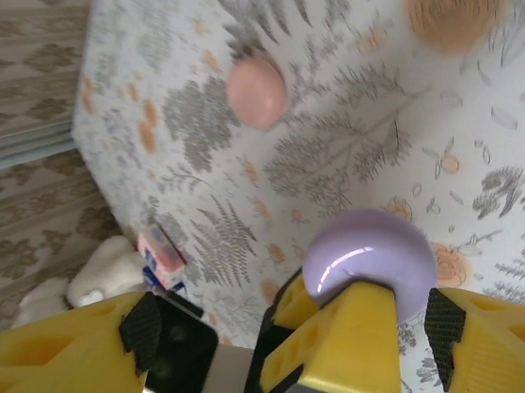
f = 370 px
| longest extent of the pink-and-white box | 87 millimeters |
| distance from camera to the pink-and-white box | 472 millimeters |
